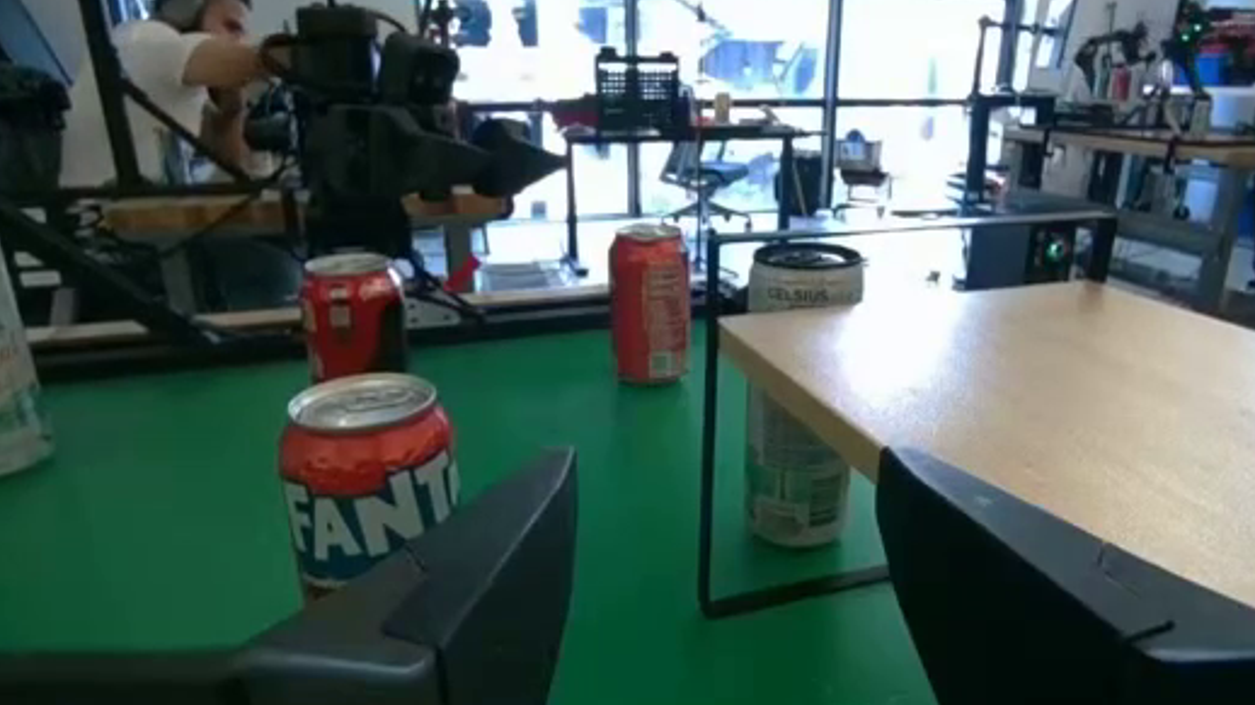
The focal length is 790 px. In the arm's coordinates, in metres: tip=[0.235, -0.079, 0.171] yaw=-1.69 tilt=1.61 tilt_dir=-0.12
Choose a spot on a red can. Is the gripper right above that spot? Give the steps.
Red can: at (369, 493)
Spot straight below the gripper: below the image
Offset right in the image ≈ -0.124 m
Offset up in the image ≈ 0.168 m
Image right, in the arm's axes = (cos(yaw), sin(yaw)) = (cos(-1.69), sin(-1.69)) = (-0.119, -0.993)
Image up, in the arm's axes = (-sin(yaw), cos(yaw)) = (0.993, -0.119)
Move = offset right × image right + offset up × image up = -0.124 × (-0.119, -0.993) + 0.168 × (0.993, -0.119) = (0.182, 0.103) m
Target = tip + move = (0.235, -0.079) + (0.182, 0.103) = (0.417, 0.024) m
Length of the move = √(0.182² + 0.103²) = 0.209 m
Lined up (within 0.02 m)? 0.209 ≥ 0.02, so no
